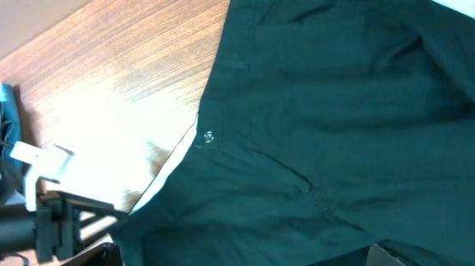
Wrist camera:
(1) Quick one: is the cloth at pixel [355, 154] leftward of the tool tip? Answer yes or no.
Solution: No
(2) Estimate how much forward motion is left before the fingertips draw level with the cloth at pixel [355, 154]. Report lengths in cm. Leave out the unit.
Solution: 21.6
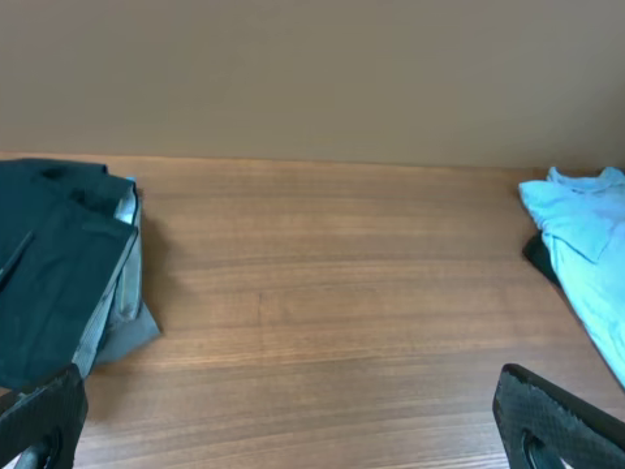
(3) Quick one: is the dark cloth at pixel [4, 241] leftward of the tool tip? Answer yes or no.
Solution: Yes
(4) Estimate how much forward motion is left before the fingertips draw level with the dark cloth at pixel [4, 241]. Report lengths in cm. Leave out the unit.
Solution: 29.9
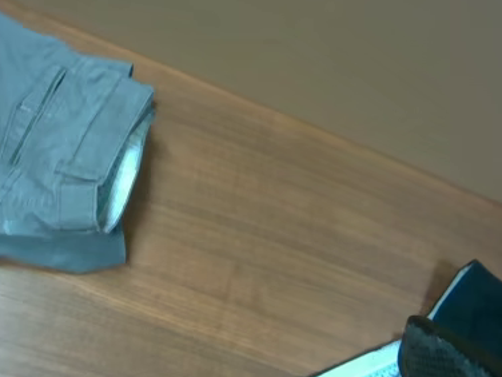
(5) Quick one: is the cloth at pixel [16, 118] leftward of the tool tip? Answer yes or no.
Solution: Yes
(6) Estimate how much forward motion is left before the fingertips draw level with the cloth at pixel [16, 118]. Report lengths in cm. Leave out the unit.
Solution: 37.0
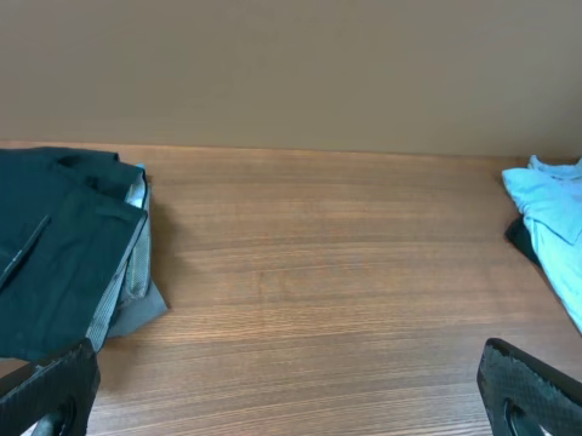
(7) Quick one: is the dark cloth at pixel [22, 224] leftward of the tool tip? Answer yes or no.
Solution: Yes
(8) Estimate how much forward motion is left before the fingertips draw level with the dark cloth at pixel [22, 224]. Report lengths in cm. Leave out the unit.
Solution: 29.9
